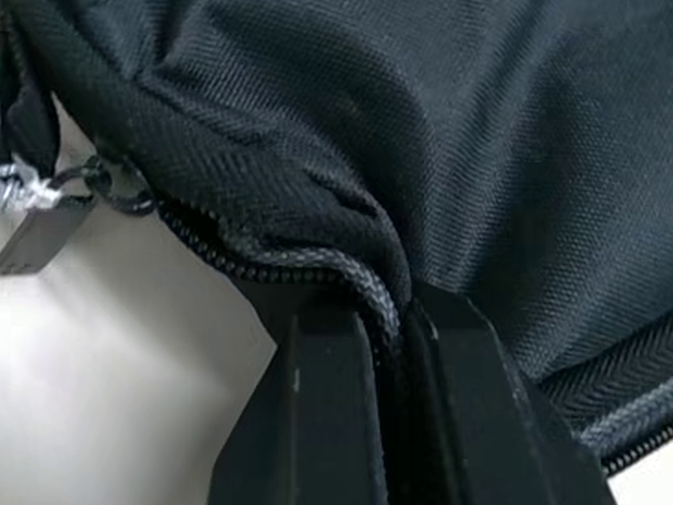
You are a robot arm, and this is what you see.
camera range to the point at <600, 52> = 117 mm
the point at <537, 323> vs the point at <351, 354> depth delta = 25 mm
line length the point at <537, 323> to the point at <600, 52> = 49 mm
